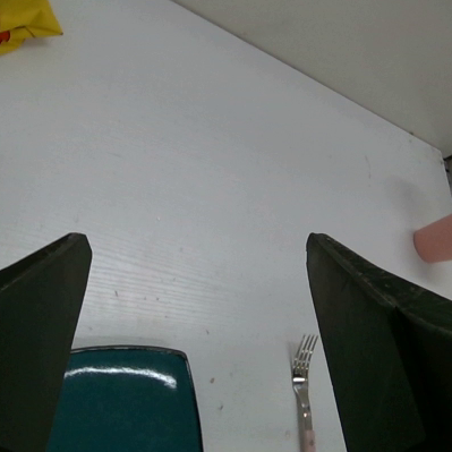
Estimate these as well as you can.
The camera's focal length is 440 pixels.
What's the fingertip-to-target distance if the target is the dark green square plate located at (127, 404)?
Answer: 10.9 inches
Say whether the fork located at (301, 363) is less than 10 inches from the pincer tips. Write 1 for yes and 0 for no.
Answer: 0
